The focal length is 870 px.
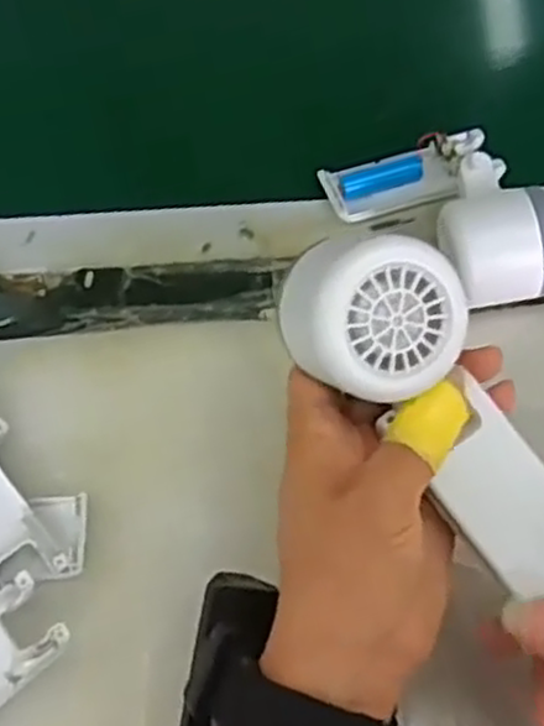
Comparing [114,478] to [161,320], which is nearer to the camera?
[114,478]

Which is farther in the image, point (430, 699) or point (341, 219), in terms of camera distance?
point (341, 219)

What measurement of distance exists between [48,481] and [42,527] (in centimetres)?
2.6

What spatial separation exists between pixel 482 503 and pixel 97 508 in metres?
0.195

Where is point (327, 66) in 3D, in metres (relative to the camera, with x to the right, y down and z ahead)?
(0.053, -0.287, 0.837)

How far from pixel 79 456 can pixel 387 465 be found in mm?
193

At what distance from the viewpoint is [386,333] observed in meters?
0.297

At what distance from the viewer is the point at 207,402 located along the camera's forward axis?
1.444 ft

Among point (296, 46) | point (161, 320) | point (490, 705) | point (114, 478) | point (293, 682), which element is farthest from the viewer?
point (296, 46)

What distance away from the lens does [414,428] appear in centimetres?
31.0

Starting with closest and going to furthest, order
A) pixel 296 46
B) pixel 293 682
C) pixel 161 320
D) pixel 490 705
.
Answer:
pixel 293 682 < pixel 490 705 < pixel 161 320 < pixel 296 46

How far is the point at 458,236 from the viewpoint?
0.445 m

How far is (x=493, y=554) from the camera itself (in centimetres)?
31.1

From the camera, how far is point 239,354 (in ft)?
1.478

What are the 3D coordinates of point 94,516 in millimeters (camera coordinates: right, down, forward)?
(-85, 74, 420)

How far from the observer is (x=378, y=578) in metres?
0.292

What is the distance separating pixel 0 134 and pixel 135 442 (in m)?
0.499

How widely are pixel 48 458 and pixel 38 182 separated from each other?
481mm

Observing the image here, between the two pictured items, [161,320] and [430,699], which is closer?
[430,699]

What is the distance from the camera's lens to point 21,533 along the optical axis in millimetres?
416

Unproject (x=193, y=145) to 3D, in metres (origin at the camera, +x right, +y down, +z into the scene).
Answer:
(-0.079, -0.218, 0.868)

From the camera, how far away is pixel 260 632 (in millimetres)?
309

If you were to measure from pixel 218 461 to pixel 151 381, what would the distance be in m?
0.061
